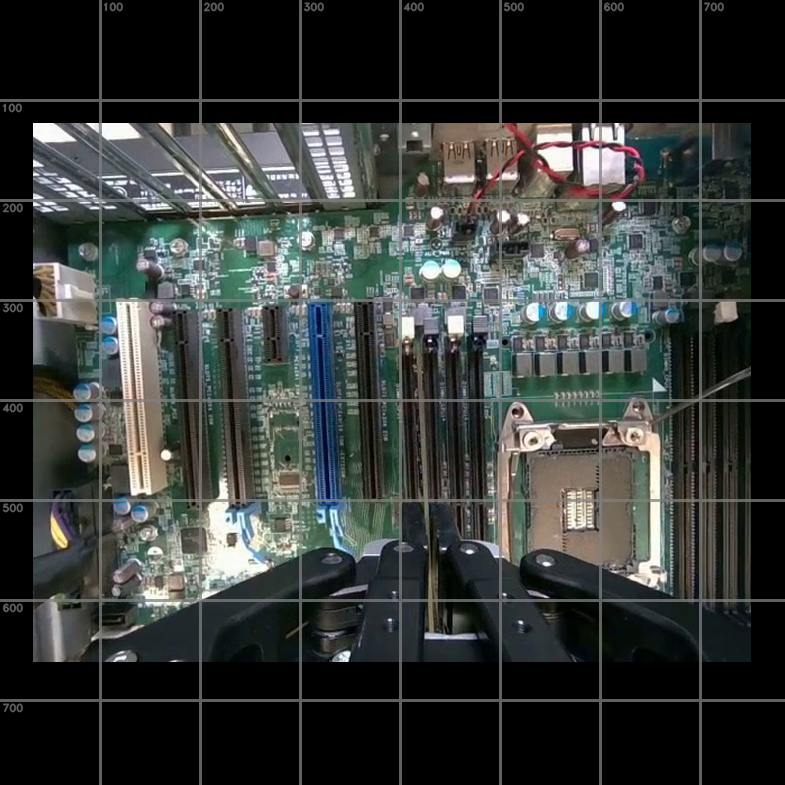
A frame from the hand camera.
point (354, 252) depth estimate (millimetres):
202
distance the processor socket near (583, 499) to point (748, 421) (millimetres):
82
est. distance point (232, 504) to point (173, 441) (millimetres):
42
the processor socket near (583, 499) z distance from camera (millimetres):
206
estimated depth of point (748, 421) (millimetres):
199
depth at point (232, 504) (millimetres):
199
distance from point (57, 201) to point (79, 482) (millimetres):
120
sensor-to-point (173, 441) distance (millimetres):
208
